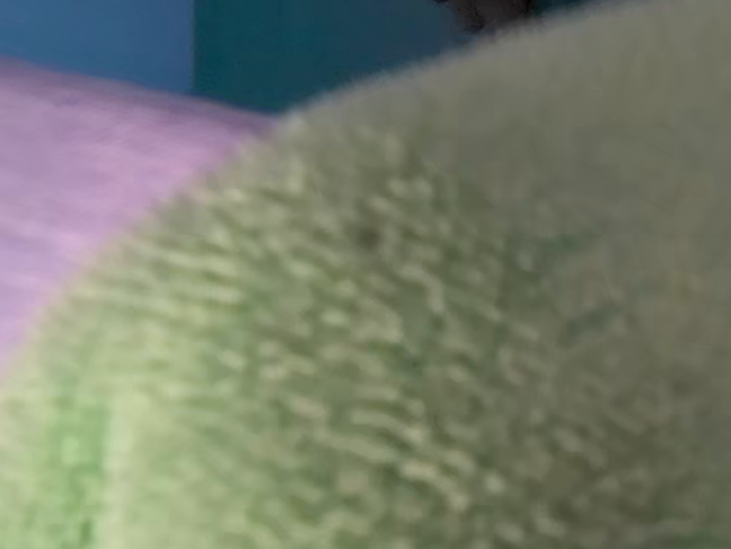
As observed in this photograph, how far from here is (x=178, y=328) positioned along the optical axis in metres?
0.059

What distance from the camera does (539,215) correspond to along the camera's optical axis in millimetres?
54

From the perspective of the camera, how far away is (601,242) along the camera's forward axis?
52 millimetres

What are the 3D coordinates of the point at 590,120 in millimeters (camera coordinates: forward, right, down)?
(56, 17, -11)

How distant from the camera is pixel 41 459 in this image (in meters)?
0.067

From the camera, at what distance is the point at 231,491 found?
0.054 m

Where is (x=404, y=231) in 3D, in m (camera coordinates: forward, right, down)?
(0.055, 0.003, -0.003)

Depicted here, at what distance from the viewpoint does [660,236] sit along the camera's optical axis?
5.1cm

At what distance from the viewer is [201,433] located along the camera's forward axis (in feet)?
0.183

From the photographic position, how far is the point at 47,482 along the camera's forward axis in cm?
6.7

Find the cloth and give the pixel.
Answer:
[690, 489]
